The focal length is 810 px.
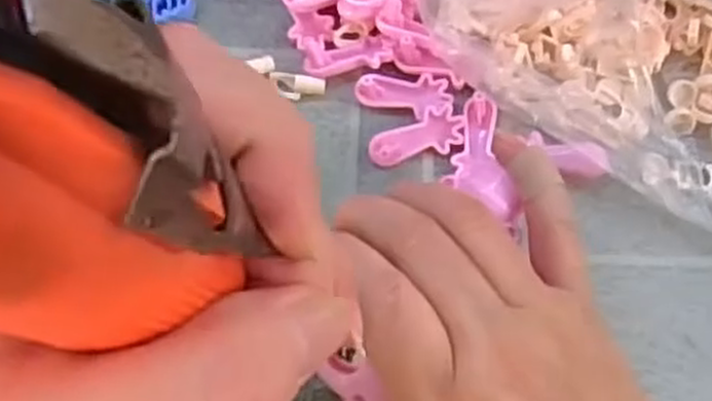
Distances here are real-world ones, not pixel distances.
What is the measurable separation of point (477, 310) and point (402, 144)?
0.106 metres

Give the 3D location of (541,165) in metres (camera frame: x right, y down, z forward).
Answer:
(0.063, -0.012, 0.274)

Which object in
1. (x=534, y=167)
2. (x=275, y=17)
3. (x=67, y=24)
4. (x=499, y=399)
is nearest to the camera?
(x=67, y=24)

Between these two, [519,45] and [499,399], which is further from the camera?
[519,45]

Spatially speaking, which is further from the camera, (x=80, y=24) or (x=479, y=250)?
(x=479, y=250)

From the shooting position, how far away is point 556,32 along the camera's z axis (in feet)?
1.097

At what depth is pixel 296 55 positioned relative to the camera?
0.352 metres

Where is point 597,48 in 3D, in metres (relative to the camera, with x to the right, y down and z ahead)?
(0.101, -0.063, 0.333)

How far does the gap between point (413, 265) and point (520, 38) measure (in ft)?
0.421

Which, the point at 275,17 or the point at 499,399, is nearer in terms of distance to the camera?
the point at 499,399

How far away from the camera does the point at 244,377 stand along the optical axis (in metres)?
0.128

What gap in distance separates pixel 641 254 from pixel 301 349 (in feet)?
0.708

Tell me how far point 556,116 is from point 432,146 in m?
0.052

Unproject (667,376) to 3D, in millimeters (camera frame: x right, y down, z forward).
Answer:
(118, 67, 306)

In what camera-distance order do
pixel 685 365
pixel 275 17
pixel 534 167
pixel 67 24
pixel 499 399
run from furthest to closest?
1. pixel 275 17
2. pixel 685 365
3. pixel 534 167
4. pixel 499 399
5. pixel 67 24

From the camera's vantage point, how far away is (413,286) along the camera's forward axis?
24.5cm

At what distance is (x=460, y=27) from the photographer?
1.106 feet

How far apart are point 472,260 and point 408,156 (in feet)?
0.301

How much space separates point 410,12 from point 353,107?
0.047 metres

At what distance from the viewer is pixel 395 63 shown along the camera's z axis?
13.57 inches

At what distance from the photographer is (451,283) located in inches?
9.78

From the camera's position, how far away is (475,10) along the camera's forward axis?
340 mm

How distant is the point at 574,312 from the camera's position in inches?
10.37
